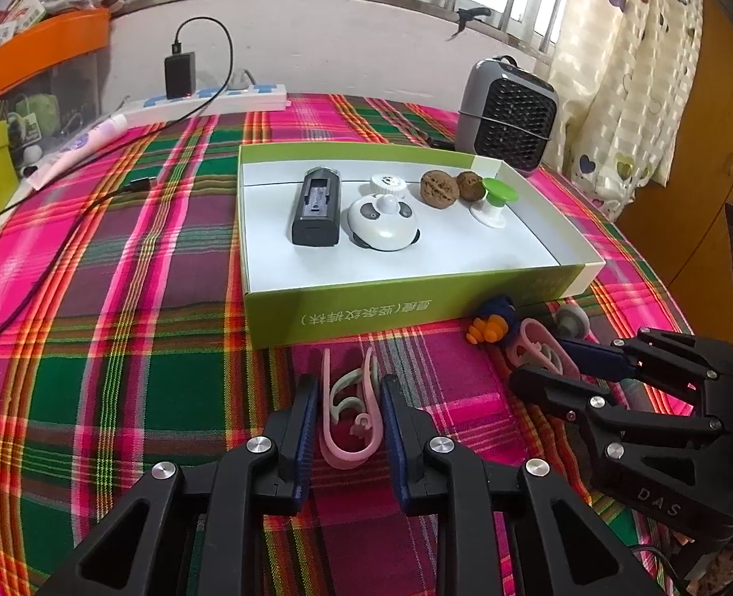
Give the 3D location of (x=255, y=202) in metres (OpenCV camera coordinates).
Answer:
(-0.076, -0.067, 0.204)

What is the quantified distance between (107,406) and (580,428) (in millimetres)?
205

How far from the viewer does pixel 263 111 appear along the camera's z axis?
35.2cm

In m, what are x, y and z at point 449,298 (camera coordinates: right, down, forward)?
(0.040, 0.000, 0.147)

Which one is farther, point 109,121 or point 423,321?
point 109,121

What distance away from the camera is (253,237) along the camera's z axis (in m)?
0.179

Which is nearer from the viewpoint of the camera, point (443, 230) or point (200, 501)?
point (200, 501)

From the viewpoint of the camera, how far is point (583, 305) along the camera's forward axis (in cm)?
20.5

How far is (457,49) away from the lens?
0.487 meters

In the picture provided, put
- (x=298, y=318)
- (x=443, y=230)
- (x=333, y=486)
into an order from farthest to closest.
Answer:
(x=443, y=230)
(x=298, y=318)
(x=333, y=486)

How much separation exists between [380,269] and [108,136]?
36.4 cm

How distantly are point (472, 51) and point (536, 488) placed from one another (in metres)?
0.739

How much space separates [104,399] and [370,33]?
0.649 meters

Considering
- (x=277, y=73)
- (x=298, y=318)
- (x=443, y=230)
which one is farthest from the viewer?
(x=277, y=73)

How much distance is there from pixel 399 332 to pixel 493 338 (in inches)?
1.88

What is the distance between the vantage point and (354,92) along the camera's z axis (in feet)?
1.721

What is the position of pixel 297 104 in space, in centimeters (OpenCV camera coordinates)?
(-9.7, -28.4, 39.5)

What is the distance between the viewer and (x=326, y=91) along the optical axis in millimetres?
508

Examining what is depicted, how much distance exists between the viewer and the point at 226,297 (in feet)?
0.488

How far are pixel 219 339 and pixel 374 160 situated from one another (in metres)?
0.180

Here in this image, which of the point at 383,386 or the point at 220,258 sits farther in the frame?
the point at 220,258

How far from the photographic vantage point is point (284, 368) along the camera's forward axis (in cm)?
13.2

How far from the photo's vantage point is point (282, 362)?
13.3 cm
